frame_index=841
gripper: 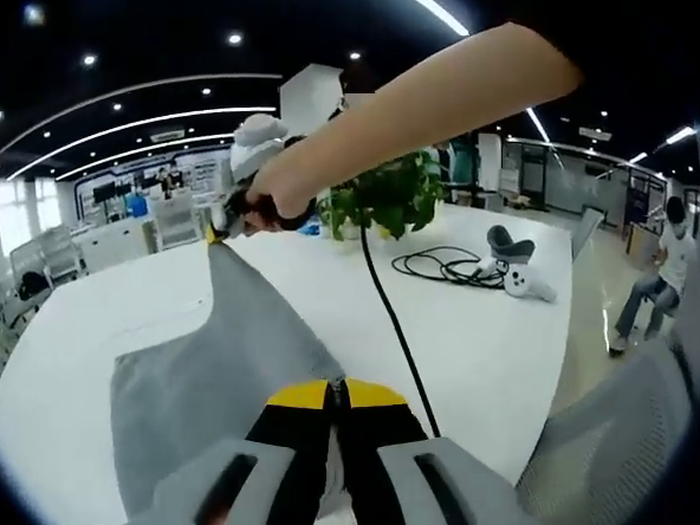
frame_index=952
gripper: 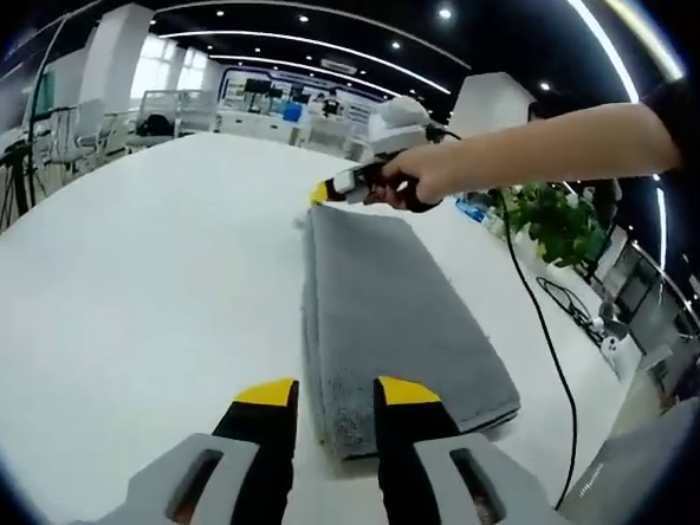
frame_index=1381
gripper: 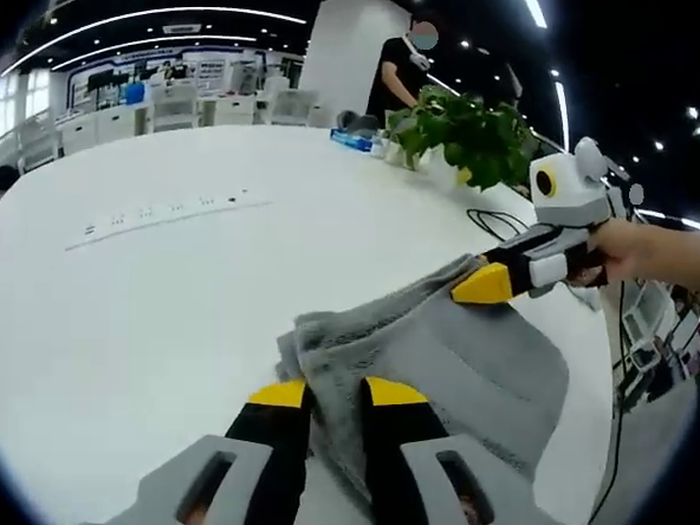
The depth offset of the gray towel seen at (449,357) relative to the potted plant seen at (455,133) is -33 cm.
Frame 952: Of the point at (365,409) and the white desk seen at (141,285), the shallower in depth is the point at (365,409).
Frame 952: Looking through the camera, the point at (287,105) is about 290 cm away.
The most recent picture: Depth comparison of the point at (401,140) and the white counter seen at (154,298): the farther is the point at (401,140).
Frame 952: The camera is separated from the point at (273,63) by 448 cm.
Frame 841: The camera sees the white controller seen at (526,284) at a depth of 45 cm.
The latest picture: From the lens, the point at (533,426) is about 10 cm away.
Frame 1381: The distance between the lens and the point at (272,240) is 25 cm.
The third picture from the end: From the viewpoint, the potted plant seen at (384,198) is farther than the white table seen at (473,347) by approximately 30 cm.
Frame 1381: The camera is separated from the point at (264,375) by 14 cm.
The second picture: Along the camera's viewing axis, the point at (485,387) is 16 cm out.
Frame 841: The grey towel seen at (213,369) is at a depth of 29 cm.
